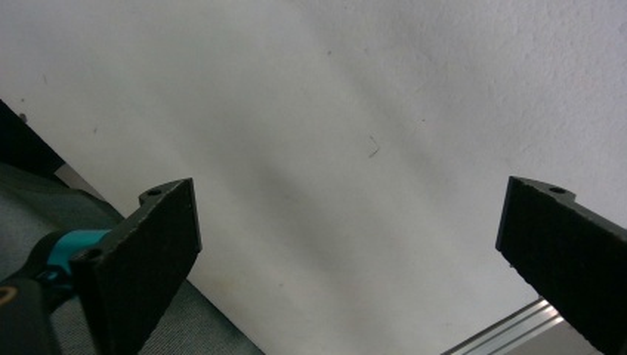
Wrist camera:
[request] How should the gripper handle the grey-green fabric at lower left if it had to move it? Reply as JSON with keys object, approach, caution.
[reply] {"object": "grey-green fabric", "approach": "pinch a loose fold or edge and lift slowly", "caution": "it may be clothing someone is wearing, so check before touching it"}
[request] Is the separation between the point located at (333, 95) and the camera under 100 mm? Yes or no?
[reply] no
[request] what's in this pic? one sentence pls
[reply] A wrist-camera view of a mostly bare, scuffed off-white surface between two black gripper jaws, with grey-green fabric at the lower left and a metallic strip at the lower right.
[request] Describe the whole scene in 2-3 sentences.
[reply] The open black gripper jaws frame a pale, lightly marked surface with nothing between them. Grey-green fabric fills the lower-left corner, with a black and teal item partly hidden by the left jaw. A shiny ridged metal strip runs along the surface's edge at the lower right.
